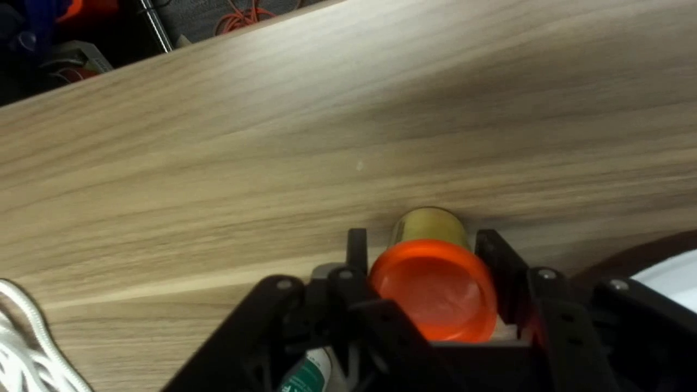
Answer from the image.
the point at (51,265) depth value (m): 0.260
the point at (466,124) depth (from camera) (m): 0.175
depth of the point at (543,185) (m): 0.178
the point at (563,308)/the point at (462,311) farther from lens: point at (462,311)
distance from camera to the point at (573,138) (m): 0.168
the point at (397,271) observed depth (m): 0.150
